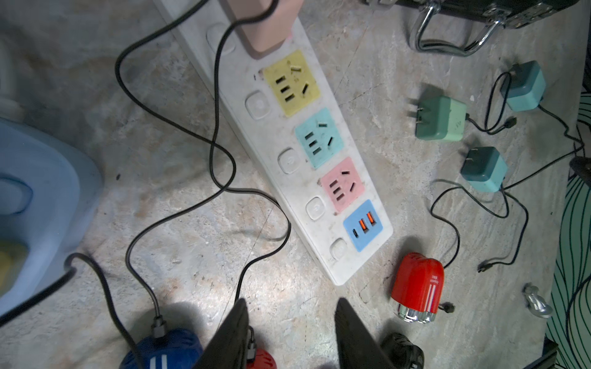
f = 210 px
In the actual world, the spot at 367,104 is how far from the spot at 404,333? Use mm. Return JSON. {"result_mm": 268}
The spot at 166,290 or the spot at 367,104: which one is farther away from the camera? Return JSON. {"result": "spot at 367,104"}
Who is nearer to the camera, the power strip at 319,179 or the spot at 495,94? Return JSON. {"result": "power strip at 319,179"}
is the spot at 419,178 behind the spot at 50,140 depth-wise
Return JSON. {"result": true}
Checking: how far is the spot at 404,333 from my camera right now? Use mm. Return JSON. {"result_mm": 265}
